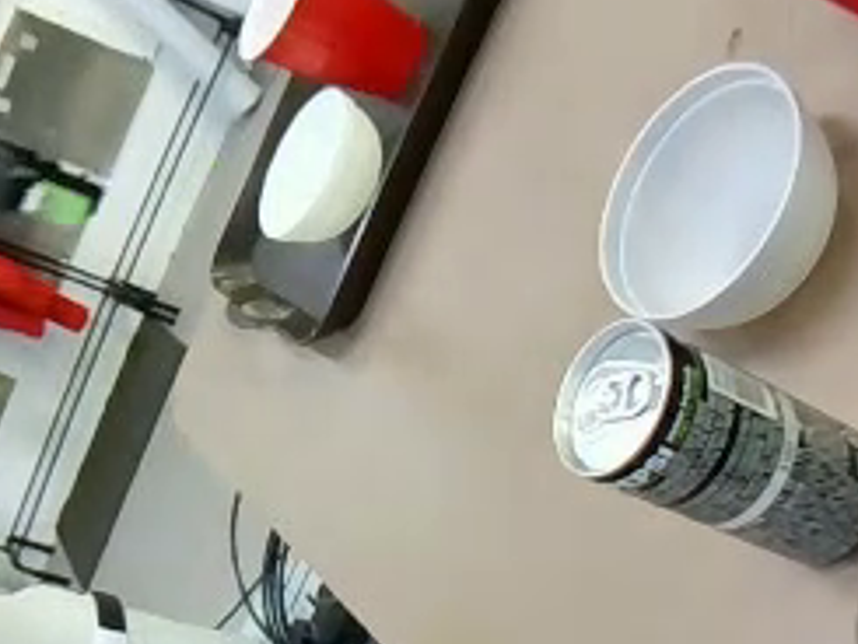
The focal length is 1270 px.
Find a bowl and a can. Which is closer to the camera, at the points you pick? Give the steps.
Bowl: at (726, 187), depth ≈ 52.8 cm
Can: at (667, 421), depth ≈ 36.5 cm
Depths: 36.5 < 52.8
Closer to the camera: can
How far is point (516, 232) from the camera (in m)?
0.70
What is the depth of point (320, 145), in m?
0.85
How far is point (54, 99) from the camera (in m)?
4.25
